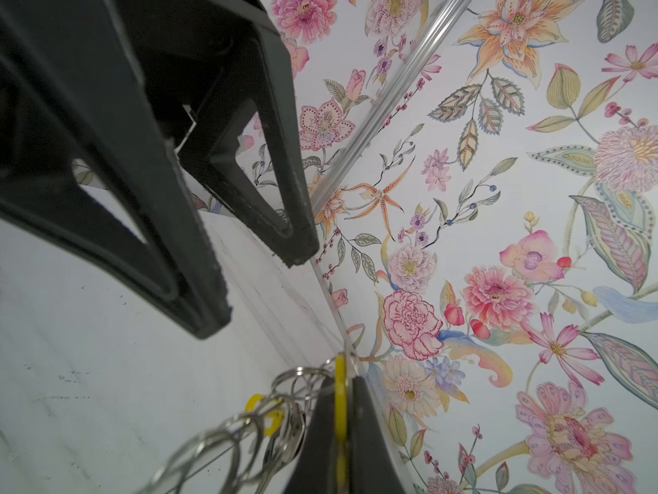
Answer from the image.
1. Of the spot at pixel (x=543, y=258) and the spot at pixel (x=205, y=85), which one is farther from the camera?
Seen from the camera, of the spot at pixel (x=205, y=85) and the spot at pixel (x=543, y=258) the further one is the spot at pixel (x=543, y=258).
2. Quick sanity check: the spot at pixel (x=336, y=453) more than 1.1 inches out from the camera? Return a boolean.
true
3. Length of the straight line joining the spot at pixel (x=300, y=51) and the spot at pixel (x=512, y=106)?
distance from the spot at pixel (x=300, y=51) to the spot at pixel (x=512, y=106) is roughly 17.8 inches
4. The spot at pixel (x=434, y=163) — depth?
Seen from the camera, the spot at pixel (x=434, y=163) lies at a depth of 24.9 inches.
